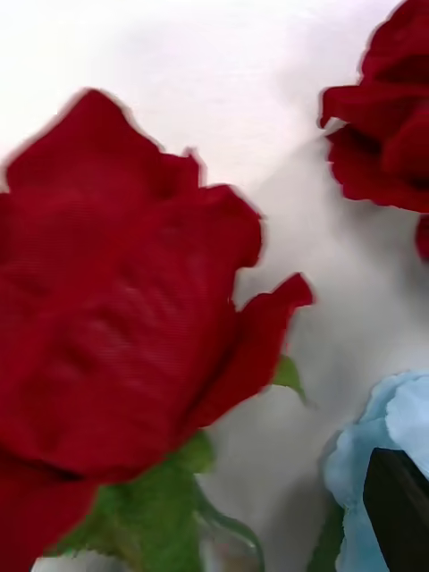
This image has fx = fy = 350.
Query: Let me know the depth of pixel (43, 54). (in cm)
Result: 10.8
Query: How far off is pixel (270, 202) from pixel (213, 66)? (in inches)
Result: 1.9
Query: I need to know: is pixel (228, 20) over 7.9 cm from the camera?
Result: Yep
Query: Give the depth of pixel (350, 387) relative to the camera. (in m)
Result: 0.125
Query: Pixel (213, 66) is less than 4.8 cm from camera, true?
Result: Nope
